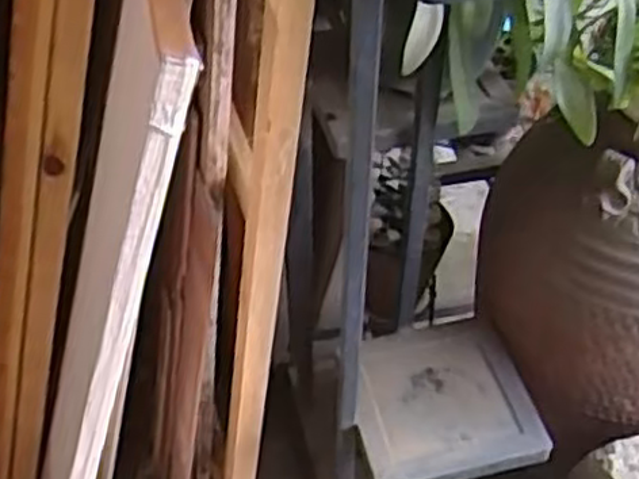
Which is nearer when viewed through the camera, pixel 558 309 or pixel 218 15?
pixel 218 15

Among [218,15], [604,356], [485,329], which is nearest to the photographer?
[218,15]

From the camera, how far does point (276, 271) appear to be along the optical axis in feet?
3.040

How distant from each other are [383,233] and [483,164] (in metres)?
0.199

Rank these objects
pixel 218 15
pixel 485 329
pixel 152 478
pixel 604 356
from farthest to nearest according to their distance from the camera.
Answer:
pixel 152 478 → pixel 485 329 → pixel 604 356 → pixel 218 15

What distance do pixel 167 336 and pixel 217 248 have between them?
0.773 feet

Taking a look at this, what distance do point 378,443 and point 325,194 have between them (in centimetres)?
30.5

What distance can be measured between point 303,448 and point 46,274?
0.574 meters

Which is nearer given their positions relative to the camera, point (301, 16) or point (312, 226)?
point (301, 16)

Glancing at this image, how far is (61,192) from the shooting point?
0.904 metres

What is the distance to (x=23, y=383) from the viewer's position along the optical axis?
1085 mm

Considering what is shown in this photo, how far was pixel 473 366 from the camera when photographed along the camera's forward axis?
111.3cm

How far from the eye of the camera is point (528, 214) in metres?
1.073

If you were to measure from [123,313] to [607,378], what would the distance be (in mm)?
576

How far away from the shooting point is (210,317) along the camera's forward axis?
3.527 ft

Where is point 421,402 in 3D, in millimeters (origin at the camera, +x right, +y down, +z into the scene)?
(119, 189, 1071)

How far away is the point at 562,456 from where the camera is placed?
3.913ft

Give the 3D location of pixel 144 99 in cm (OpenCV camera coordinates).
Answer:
(-17.1, -13.7, 92.2)

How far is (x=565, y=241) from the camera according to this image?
102.2cm

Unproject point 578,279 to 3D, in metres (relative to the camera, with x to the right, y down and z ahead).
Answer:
(0.291, 0.045, 1.025)

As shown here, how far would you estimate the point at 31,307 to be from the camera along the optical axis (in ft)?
3.312

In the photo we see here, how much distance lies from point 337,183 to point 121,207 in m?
0.254

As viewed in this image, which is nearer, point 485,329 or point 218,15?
point 218,15
